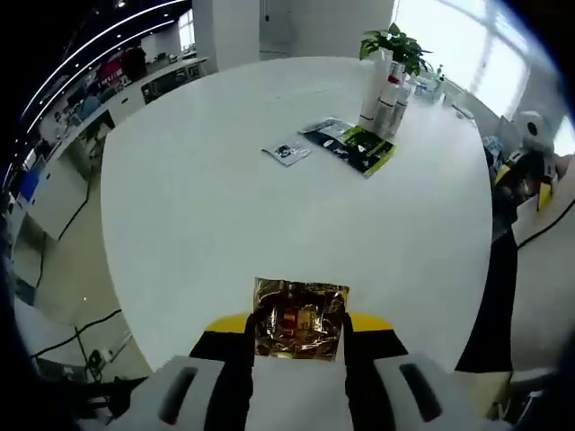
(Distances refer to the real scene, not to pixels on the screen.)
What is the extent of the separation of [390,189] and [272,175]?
178 millimetres

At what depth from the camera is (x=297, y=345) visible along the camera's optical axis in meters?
0.10

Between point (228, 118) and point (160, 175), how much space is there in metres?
0.20

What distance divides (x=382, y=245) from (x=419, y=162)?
0.753ft

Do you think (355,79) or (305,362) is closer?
(305,362)

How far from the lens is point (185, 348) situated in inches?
5.64

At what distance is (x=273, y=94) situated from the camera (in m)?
0.42

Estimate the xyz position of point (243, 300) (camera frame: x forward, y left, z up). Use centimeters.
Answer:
(17.7, 5.3, -7.3)

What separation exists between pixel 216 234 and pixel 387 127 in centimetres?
35.5

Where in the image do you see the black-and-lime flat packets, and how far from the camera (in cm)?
(353,145), 30.0 cm

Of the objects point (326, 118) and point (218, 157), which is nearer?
point (218, 157)

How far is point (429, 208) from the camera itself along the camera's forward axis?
248 mm

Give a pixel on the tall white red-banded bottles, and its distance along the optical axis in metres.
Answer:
(386, 97), 0.250 metres

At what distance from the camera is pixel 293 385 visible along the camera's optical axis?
13.5cm

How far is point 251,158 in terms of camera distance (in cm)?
27.9

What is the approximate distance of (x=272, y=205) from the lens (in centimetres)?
23.6

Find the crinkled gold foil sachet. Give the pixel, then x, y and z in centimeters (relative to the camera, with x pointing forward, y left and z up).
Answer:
(300,320), at (11.0, -0.3, -5.8)

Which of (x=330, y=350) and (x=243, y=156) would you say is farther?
(x=243, y=156)

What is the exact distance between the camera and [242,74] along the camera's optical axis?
0.56 metres

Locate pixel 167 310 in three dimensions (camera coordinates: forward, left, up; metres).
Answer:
(0.162, 0.143, -0.092)

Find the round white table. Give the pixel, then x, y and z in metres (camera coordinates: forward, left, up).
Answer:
(198, 206), at (0.232, 0.132, 0.030)
